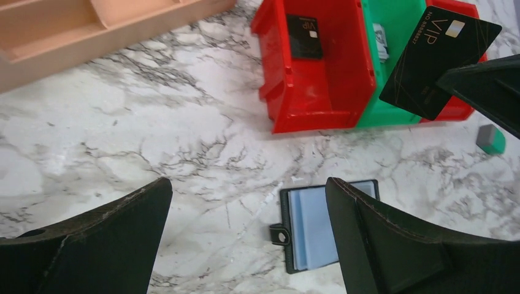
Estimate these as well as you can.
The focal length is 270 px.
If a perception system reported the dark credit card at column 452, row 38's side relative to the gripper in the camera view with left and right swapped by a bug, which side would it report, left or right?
left
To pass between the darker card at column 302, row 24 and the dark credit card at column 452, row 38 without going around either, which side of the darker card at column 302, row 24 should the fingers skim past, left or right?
right
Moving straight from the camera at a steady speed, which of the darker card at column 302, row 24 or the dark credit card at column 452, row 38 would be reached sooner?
the dark credit card
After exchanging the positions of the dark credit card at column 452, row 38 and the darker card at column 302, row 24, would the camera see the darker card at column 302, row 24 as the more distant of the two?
no
